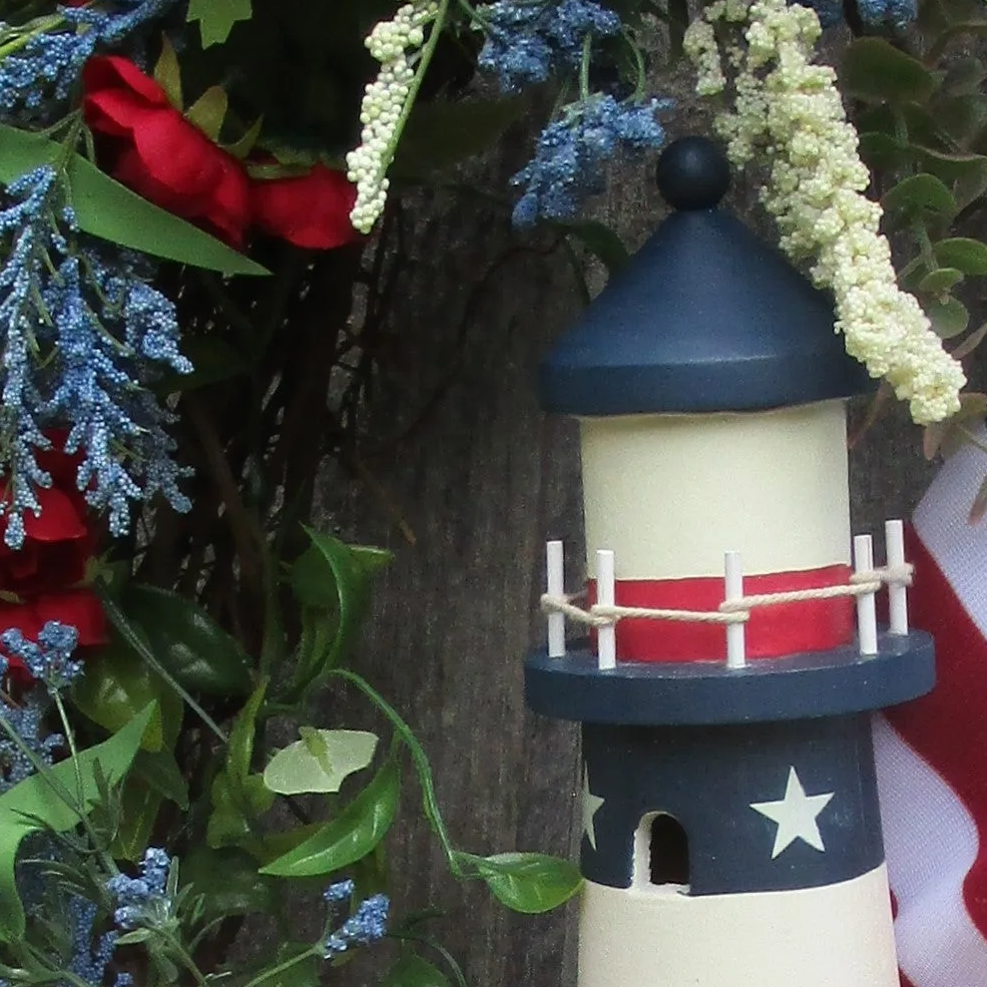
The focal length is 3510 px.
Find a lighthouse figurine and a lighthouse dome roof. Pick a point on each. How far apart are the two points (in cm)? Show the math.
Lighthouse figurine: pixel (733, 917), depth ≈ 63.1 cm
Lighthouse dome roof: pixel (699, 317), depth ≈ 61.9 cm
Offset in the image plane ≈ 10.6 cm
Depth offset = 63.1 − 61.9 = 1.2 cm
Distance = √(offset in the image plane² + depth offset²) = √(10.6² + 1.2²) = 10.7 cm
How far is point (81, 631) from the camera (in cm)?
68.1
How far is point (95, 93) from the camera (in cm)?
63.9
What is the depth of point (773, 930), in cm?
63.1
